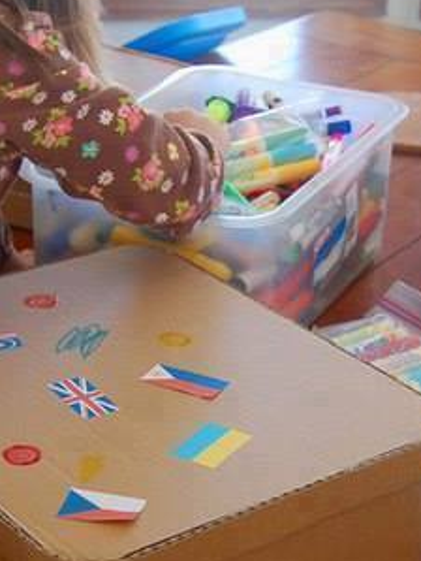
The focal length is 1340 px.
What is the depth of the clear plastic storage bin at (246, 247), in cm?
106.5
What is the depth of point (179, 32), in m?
1.604
